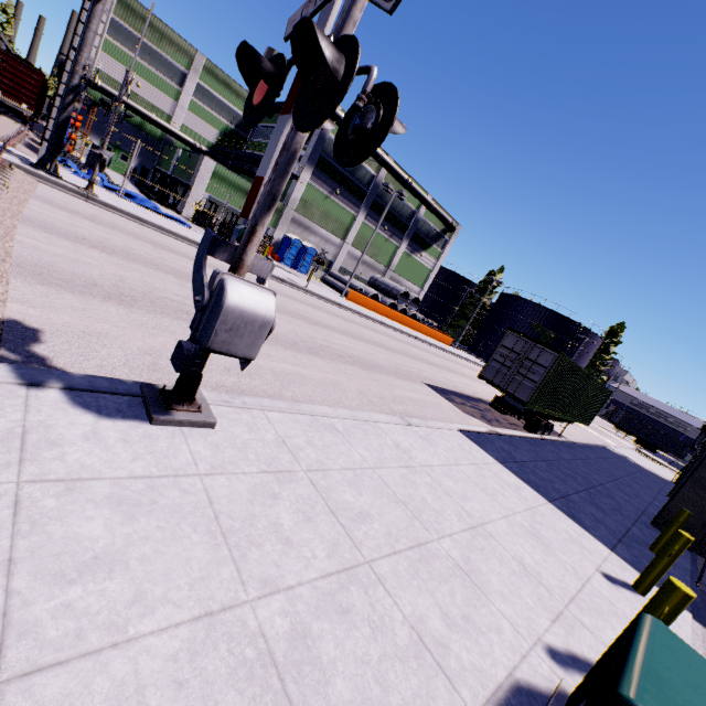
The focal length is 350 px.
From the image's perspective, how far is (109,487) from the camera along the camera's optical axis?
2.71 metres

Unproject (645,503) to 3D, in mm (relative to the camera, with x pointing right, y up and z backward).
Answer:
(10650, -5475, -12836)

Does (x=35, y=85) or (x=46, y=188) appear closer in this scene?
(x=46, y=188)

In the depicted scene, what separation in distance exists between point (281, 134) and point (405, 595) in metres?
4.59

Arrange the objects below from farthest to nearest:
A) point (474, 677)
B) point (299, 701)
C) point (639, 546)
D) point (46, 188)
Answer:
1. point (46, 188)
2. point (639, 546)
3. point (474, 677)
4. point (299, 701)

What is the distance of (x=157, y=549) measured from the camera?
96.0 inches

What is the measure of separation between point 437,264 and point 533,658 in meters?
50.2

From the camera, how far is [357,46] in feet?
8.39

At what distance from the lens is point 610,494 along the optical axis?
11266mm

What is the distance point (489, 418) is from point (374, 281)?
29958 mm

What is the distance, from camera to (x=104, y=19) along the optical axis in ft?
106

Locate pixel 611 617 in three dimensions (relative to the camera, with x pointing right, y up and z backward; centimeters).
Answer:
(333, -341, -455)

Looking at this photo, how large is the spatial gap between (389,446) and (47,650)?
16.0 ft

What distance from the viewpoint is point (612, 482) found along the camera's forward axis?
13.4 m

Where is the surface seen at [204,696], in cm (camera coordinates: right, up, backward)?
(-78, -180, -185)

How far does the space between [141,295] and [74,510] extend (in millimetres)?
6397

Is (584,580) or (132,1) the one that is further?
(132,1)

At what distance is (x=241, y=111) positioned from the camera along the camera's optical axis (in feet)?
137

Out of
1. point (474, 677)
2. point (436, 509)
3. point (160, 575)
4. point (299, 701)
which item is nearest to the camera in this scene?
point (299, 701)

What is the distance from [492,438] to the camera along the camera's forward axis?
10.4m

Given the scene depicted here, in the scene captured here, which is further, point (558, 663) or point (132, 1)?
point (132, 1)

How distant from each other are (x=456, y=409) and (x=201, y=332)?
11121 mm

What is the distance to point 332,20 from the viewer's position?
345 cm
